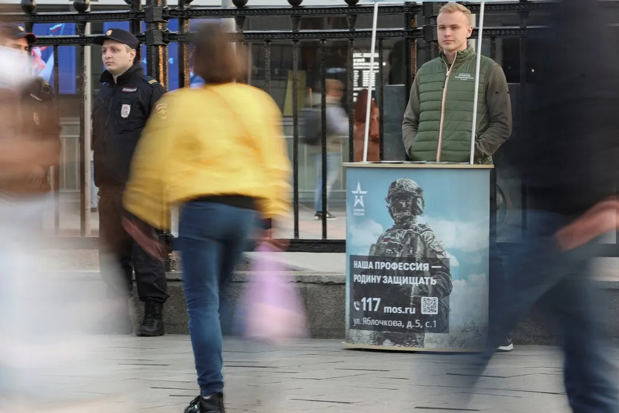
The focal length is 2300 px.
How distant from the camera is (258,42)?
48.7ft

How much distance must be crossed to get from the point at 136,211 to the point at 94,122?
534 cm

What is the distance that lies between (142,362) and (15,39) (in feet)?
7.00

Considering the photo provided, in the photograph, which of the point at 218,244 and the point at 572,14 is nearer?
the point at 572,14

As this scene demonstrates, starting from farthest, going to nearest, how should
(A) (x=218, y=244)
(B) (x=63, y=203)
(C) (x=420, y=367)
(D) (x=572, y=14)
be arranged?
(B) (x=63, y=203) > (C) (x=420, y=367) > (A) (x=218, y=244) > (D) (x=572, y=14)

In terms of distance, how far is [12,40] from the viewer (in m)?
10.8

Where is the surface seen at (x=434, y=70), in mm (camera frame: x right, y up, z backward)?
(716, 780, -13169)

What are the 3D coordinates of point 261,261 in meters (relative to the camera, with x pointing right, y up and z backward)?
(-0.21, -0.23, -9.80)

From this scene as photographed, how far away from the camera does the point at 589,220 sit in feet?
23.9

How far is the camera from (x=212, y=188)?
9.32 metres

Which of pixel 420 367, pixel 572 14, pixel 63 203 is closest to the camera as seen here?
pixel 572 14

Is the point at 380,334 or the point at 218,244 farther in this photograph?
the point at 380,334

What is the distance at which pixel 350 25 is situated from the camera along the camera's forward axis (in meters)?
14.3

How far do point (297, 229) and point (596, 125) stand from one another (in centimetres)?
785

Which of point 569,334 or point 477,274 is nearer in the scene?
point 569,334

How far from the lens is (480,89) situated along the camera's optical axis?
512 inches

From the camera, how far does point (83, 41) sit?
15.0 meters

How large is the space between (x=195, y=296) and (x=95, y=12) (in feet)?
19.7

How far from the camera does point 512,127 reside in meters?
13.4

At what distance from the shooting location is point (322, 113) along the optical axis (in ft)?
48.3

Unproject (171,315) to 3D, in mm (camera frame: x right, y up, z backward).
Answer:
(-895, -711, -14964)

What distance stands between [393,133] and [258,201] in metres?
5.53

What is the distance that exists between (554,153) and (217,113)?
8.15 ft
